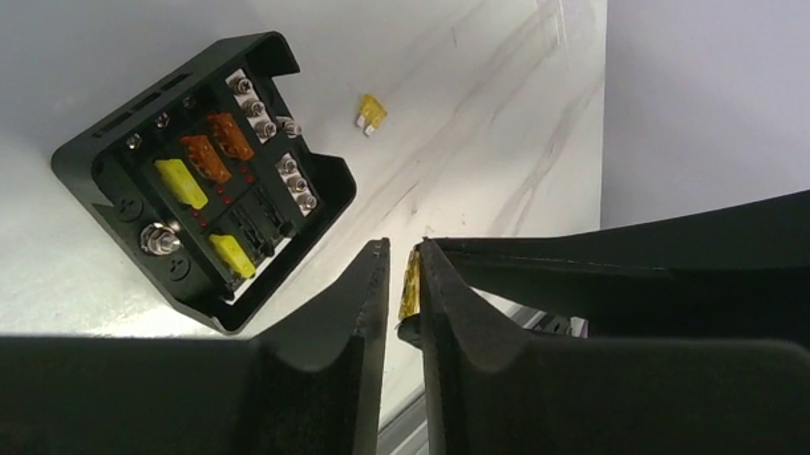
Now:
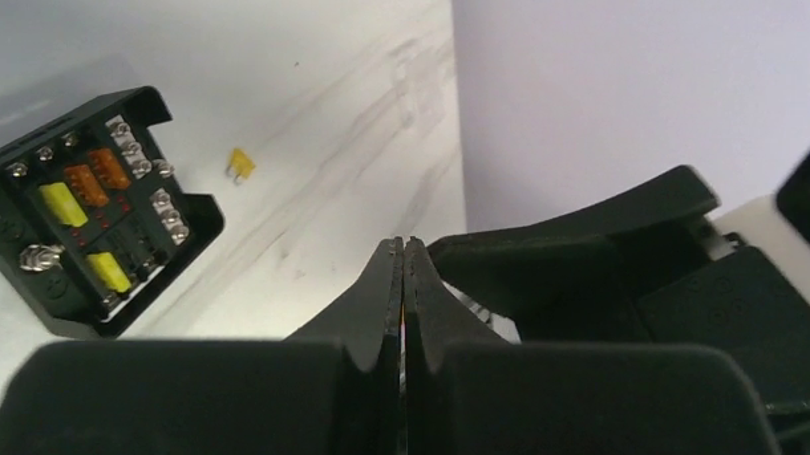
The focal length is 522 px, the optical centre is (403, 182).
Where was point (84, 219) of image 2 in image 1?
[204, 200]
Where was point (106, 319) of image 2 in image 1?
[232, 300]
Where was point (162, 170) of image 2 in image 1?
[288, 131]
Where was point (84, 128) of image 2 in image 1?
[202, 88]
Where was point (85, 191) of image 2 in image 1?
[204, 165]
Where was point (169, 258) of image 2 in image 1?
[296, 230]
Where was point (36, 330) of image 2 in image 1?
[162, 308]
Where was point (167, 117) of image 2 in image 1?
[294, 69]
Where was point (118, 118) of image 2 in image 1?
[239, 73]
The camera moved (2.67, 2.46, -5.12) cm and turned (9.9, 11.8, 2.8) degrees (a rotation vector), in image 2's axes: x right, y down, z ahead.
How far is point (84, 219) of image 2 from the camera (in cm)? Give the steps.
Match in image 1: (204, 200)
Lens distortion: small
Corrected for the turn = (204, 200) rotated by (-9.9, -11.8, -2.8) degrees = (65, 313)
Parallax in y = 313 − 219 = 94 px
Pixels from centre = 313 − 182 = 131 px
Depth = (focal length × move down − pixels from centre × move ahead) / parallax = (522 × 2.46 − 131 × (-5.12)) / 94 = (1284.12 − (-670.72)) / 94 = 1954.84 / 94 = 20.8 cm
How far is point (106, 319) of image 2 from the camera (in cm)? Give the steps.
Match in image 1: (232, 300)
Lens distortion: small
Corrected for the turn = (232, 300) rotated by (-9.9, -11.8, -2.8) degrees = (96, 430)
Parallax in y = 430 − 319 = 111 px
Pixels from centre = 430 − 182 = 248 px
Depth = (focal length × move down − pixels from centre × move ahead) / parallax = (522 × 2.46 − 248 × (-5.12)) / 111 = (1284.12 − (-1269.76)) / 111 = 2553.88 / 111 = 23.0 cm
